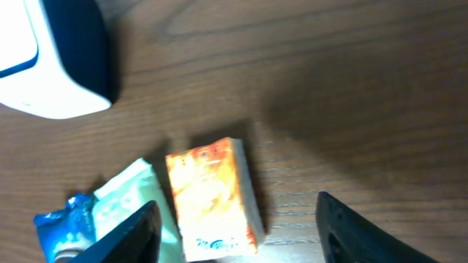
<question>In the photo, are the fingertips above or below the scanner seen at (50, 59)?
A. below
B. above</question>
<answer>A</answer>
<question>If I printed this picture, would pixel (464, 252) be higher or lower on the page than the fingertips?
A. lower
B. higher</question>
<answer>A</answer>
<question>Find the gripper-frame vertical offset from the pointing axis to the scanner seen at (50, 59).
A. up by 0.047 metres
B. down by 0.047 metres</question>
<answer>A</answer>
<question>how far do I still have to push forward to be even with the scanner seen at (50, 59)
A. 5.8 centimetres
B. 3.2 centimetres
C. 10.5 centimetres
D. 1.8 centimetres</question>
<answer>C</answer>
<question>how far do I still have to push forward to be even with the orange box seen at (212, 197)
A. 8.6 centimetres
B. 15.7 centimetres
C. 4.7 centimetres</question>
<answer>C</answer>
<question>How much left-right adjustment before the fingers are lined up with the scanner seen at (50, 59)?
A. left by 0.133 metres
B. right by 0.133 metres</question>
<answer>A</answer>
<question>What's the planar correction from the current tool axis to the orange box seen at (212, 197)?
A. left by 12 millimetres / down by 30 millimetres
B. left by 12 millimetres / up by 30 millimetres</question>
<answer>A</answer>
